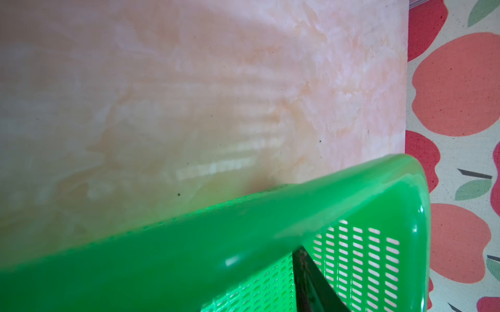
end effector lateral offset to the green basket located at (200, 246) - left 14 mm
